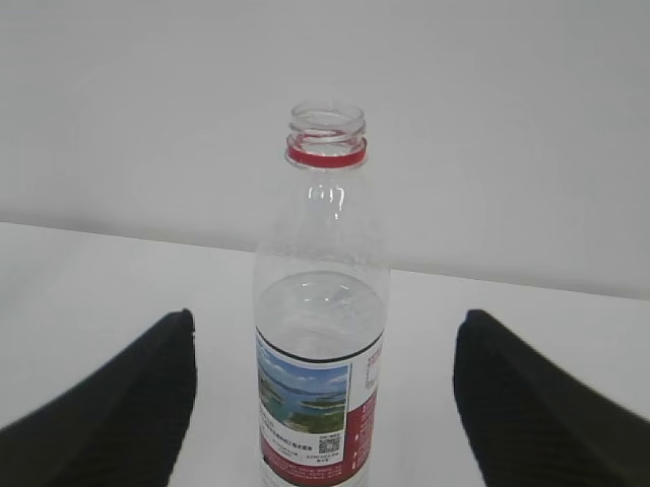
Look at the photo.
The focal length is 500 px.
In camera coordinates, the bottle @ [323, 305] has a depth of 210 millimeters.
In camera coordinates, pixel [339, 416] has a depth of 231 millimeters.
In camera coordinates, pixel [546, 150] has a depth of 432 millimeters.
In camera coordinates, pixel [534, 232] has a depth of 474 millimeters.
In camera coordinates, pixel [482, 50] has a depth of 398 millimeters.
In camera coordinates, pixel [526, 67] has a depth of 400 millimeters.
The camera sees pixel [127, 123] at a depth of 484 millimeters.
